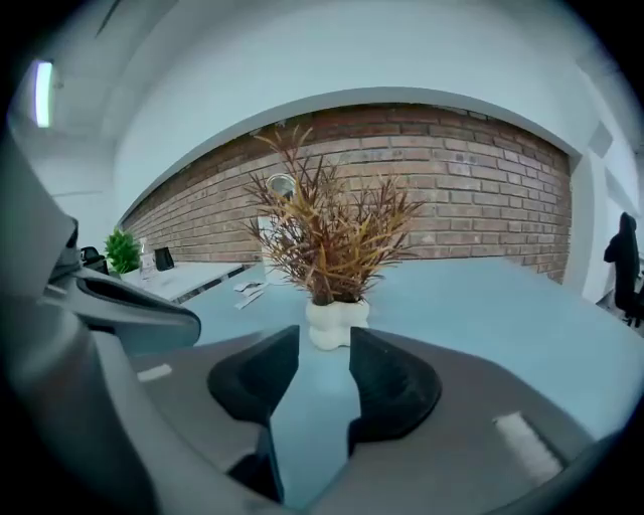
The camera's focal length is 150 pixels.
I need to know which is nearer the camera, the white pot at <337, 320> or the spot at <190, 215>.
the white pot at <337, 320>

